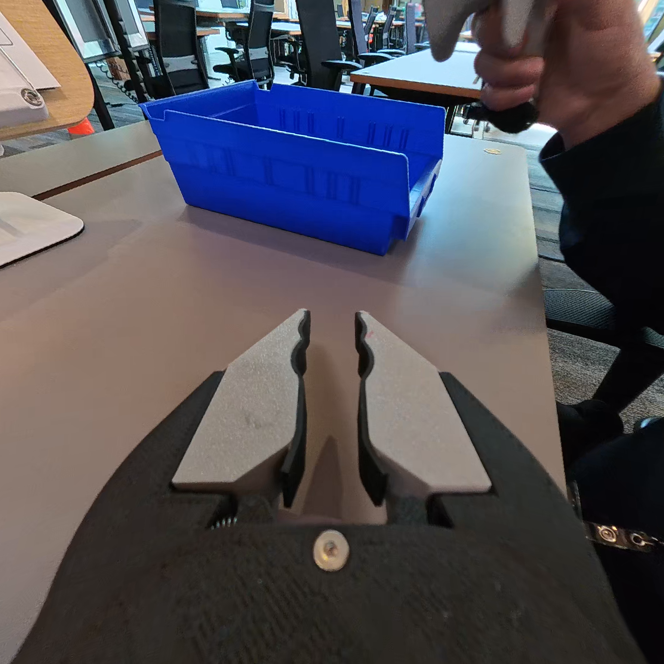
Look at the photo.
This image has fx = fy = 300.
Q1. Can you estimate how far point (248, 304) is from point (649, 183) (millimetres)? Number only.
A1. 361

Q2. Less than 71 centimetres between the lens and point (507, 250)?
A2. Yes

